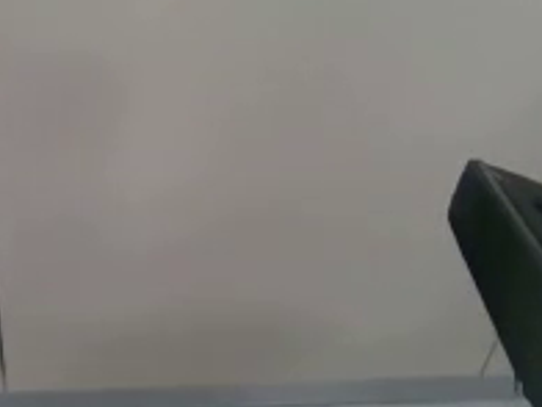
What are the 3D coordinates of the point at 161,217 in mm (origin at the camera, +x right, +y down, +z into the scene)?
(-74, 9, 595)

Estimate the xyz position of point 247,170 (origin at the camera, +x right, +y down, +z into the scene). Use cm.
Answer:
(-1.8, -2.1, 58.4)

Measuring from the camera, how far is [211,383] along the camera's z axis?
73.0 centimetres

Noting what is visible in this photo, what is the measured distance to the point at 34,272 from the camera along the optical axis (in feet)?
1.97

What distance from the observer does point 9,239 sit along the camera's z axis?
57.6cm

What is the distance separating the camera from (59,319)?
0.64m

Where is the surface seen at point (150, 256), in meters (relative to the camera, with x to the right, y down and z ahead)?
(-0.084, 0.036, 0.617)

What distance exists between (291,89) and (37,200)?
0.17m

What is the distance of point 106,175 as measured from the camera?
56.1 cm

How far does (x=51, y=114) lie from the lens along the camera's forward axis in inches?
20.46

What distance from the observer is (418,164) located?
2.017 feet

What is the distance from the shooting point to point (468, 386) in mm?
855

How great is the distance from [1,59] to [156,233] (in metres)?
0.17

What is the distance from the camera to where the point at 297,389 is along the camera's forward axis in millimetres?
838

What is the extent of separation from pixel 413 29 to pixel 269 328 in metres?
0.26
